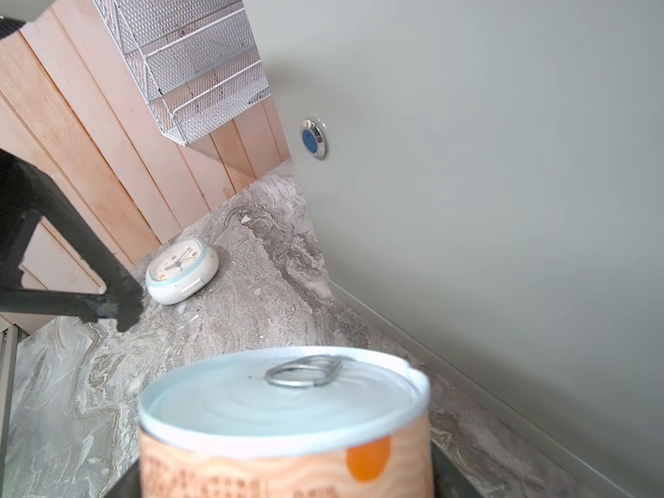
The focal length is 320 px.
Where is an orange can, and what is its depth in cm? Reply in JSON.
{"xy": [286, 452], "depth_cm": 5.2}
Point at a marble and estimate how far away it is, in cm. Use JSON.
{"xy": [266, 303], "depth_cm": 38.3}
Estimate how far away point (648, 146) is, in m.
0.089
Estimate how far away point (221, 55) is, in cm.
53.4
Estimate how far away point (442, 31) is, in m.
0.116
